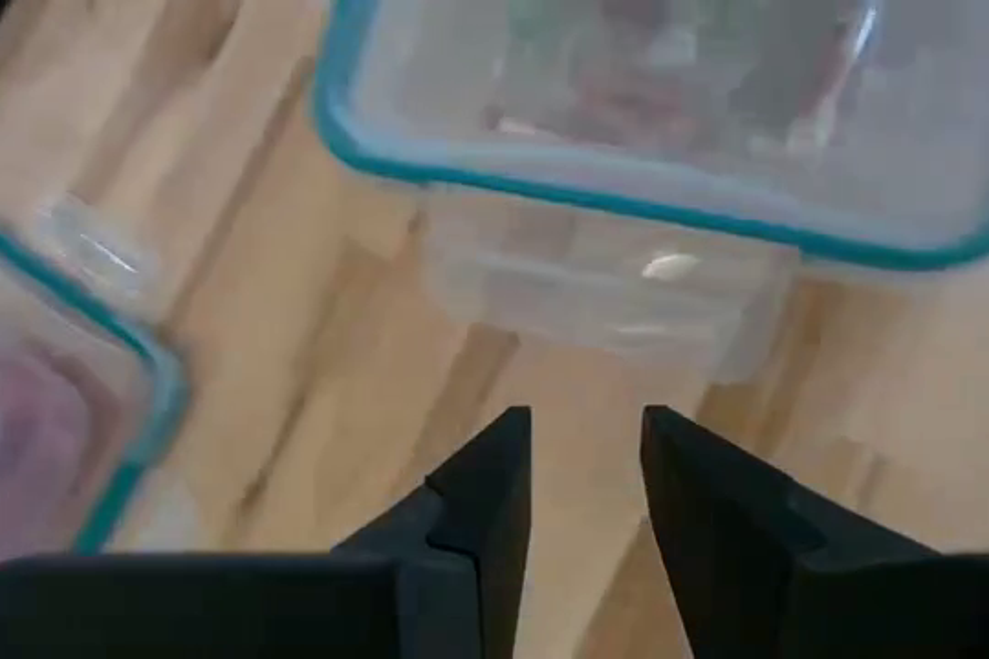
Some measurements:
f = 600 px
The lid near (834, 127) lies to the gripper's right.
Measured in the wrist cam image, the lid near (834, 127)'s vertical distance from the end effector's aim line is two inches up.
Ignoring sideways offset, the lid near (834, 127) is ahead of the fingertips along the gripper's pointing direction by five inches.
